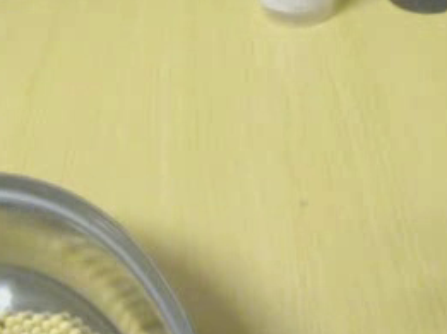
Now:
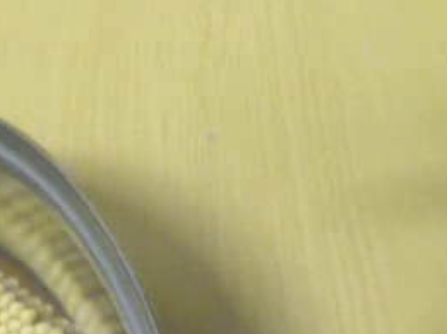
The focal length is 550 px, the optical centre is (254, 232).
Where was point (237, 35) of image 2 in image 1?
[300, 116]
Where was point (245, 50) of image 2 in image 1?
[307, 130]
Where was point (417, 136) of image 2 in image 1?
out of view
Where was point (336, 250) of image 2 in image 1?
[383, 296]
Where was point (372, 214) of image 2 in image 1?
[413, 267]
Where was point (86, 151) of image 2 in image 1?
[178, 216]
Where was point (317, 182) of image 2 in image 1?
[368, 241]
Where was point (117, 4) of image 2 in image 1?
[196, 88]
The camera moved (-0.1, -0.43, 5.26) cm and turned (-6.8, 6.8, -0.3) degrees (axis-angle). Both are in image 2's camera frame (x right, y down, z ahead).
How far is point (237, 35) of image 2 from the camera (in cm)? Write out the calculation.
Same point in image 1: (300, 116)
Lens distortion: too large to triangulate
Depth ≈ 27.0 cm
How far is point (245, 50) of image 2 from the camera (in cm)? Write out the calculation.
Same point in image 1: (307, 130)
Lens distortion: too large to triangulate
Depth ≈ 26.4 cm
